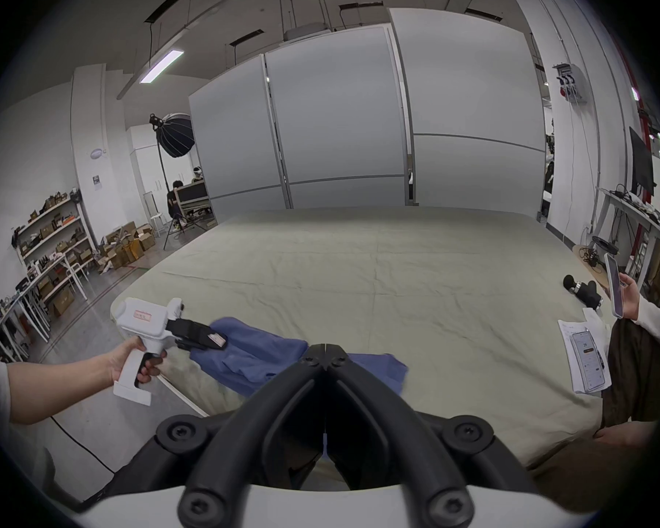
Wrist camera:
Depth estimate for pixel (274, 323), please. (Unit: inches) Roughly 18.5 inches from the viewpoint.
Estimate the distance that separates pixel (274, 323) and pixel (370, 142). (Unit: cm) About 139.0 centimetres apart.
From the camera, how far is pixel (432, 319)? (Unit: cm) I'd say 41.5 centimetres.
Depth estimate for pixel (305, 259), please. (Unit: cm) Roughly 70.7 centimetres.
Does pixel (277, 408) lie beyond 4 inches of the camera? Nope.
